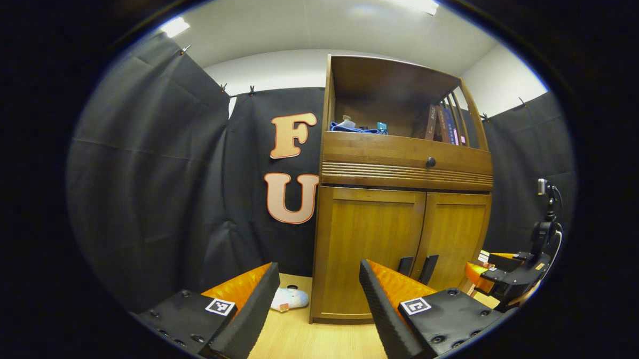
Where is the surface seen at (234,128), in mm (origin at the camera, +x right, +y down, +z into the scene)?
(-546, -375, 957)

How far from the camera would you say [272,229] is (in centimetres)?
93.0

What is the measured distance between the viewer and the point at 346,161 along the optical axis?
344 millimetres

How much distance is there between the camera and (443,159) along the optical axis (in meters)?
0.326

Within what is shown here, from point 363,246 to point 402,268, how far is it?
12.3 cm

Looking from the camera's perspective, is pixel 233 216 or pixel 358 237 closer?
pixel 358 237

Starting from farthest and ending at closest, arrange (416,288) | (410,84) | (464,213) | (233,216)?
(233,216) > (410,84) > (464,213) > (416,288)

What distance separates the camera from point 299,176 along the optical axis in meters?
0.953

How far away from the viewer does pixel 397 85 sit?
555 mm

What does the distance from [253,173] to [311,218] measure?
45.1 centimetres

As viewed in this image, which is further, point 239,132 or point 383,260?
point 239,132

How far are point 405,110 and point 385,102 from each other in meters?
0.113

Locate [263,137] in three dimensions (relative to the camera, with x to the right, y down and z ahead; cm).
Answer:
(-33.9, -29.0, 97.2)

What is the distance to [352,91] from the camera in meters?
0.664

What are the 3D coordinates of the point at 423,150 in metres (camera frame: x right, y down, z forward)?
(0.235, -0.077, 0.334)

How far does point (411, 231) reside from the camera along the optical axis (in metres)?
0.330

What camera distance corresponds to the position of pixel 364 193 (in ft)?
1.126

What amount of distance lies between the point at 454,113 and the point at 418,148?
400 millimetres

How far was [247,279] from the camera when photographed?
9.7 cm

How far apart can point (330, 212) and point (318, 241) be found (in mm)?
80

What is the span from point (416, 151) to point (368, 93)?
1.634ft

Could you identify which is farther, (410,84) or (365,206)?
(410,84)

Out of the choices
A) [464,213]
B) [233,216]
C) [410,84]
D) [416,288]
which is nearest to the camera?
[416,288]
